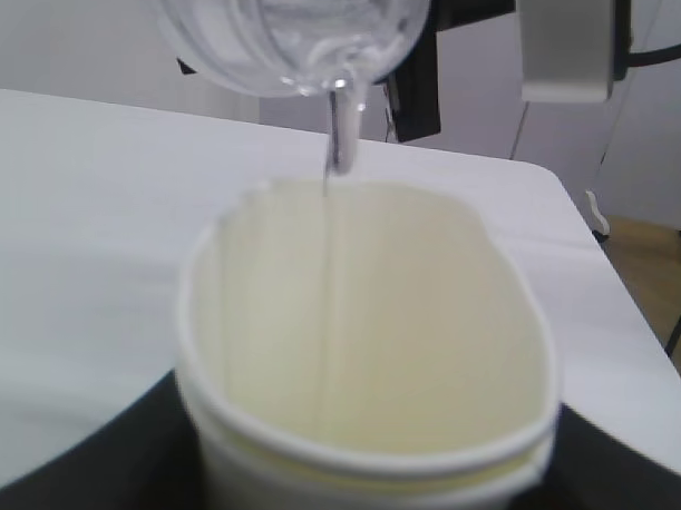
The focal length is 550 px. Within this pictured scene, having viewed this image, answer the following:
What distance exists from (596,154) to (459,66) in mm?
468

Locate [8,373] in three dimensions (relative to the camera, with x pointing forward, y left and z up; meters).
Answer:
(0.232, 0.139, -0.049)

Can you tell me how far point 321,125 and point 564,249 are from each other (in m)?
1.12

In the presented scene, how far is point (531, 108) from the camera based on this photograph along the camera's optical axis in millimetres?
1434

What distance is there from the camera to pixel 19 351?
24.4 centimetres

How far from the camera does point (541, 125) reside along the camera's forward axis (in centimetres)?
145.8

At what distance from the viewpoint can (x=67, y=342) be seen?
0.824 feet

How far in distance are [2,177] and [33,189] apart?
32mm

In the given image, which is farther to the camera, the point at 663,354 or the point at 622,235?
the point at 622,235

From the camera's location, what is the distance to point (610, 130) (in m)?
1.47

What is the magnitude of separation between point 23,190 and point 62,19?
383mm

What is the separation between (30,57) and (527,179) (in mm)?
554

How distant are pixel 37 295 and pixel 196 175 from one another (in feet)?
0.54

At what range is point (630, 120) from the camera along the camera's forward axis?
1.45 metres

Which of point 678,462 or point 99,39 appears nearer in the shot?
point 678,462

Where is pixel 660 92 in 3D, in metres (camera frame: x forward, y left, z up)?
(1.415, -0.823, 0.418)

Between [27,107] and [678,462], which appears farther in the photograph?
[27,107]

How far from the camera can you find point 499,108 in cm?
142.1

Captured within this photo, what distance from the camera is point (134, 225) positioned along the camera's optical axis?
0.34m

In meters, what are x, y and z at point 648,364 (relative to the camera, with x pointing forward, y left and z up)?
(0.278, -0.153, -0.054)

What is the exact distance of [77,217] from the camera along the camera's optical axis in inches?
13.50

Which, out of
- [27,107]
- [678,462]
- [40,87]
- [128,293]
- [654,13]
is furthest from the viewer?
[654,13]

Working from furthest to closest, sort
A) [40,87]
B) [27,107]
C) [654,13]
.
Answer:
[654,13] > [40,87] > [27,107]
